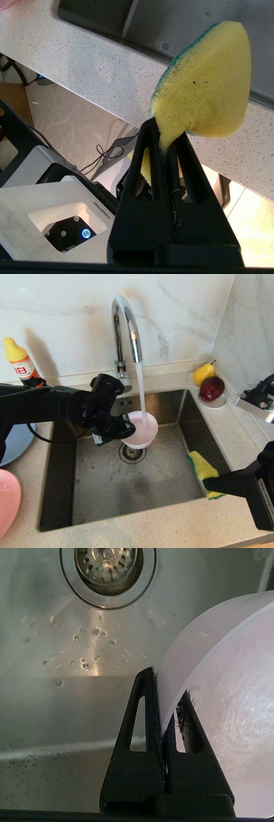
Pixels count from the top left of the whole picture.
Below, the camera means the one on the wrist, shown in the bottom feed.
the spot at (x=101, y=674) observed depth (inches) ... 14
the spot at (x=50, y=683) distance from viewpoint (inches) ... 13
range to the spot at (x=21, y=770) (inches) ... 13
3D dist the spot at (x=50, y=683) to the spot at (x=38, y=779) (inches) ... 5
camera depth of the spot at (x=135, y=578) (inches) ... 12
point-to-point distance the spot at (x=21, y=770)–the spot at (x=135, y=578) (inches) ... 12
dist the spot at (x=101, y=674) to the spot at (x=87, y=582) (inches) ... 5
